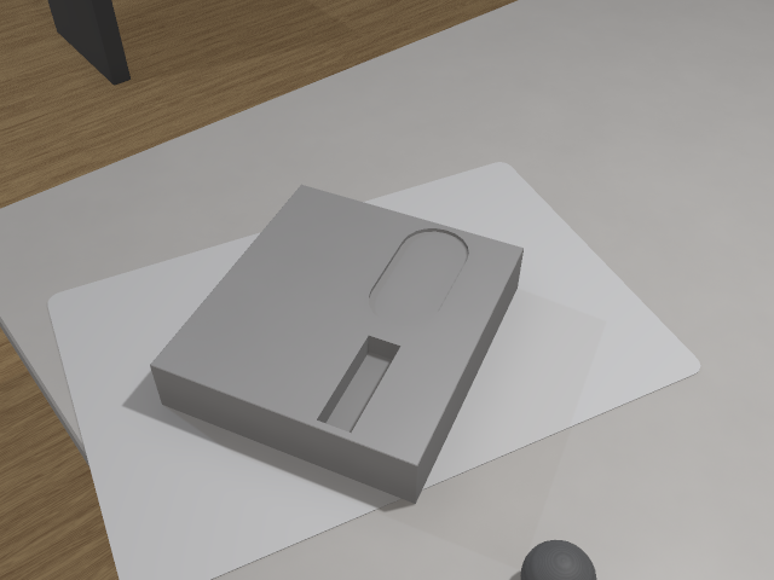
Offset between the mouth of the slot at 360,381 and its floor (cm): 2
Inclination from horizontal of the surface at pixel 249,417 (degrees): 90
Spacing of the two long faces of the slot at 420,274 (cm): 5
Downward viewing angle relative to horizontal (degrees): 45
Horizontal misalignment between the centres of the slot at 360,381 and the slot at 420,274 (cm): 11
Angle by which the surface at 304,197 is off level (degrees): 0
